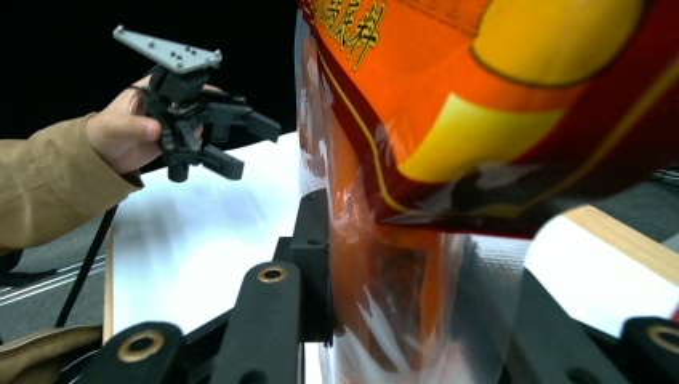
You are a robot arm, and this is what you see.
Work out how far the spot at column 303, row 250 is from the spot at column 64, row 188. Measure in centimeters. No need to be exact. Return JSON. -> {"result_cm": 41}
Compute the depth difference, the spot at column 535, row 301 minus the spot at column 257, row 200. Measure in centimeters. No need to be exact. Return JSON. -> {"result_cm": -42}
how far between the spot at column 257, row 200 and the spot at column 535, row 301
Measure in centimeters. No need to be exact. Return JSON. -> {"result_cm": 45}
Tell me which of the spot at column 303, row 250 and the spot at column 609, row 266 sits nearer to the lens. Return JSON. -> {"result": "spot at column 303, row 250"}
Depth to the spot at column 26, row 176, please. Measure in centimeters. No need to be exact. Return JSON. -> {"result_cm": 37}
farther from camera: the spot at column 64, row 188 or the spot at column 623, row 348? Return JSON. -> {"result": "spot at column 64, row 188"}
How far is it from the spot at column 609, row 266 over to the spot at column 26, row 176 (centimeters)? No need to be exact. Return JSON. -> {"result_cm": 63}
